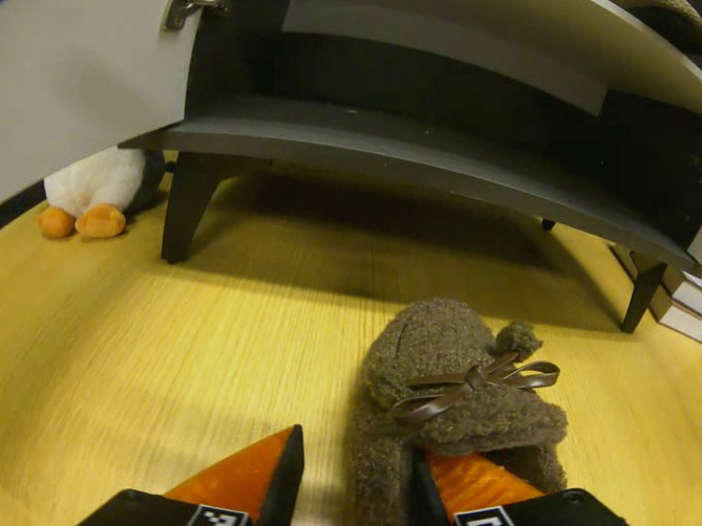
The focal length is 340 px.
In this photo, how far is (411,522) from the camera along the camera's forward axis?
3.14 inches

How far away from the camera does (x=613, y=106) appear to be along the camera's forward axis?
12.85 inches

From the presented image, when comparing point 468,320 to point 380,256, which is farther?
point 380,256

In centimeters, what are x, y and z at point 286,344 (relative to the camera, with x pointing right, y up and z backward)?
(-4.1, -5.8, -20.6)

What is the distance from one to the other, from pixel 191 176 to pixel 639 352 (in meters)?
0.457

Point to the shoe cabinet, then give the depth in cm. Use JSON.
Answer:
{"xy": [429, 163], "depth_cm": 18.0}

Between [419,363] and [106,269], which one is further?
[106,269]

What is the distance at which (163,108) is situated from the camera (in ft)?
0.528

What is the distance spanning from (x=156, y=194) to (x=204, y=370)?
0.290 m

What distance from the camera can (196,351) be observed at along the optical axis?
0.187m

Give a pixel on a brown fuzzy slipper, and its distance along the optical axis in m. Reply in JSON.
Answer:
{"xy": [455, 389], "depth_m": 0.116}

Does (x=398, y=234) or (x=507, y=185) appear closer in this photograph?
(x=507, y=185)

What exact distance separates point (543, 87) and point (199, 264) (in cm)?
52.2

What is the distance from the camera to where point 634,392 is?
7.80 inches

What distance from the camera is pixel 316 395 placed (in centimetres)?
17.6

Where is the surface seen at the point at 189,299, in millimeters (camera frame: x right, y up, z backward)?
(-118, -28, -224)

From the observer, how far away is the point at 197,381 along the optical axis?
16.9 cm

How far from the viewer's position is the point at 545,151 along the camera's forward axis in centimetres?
45.3

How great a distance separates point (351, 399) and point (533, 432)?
10.8 cm
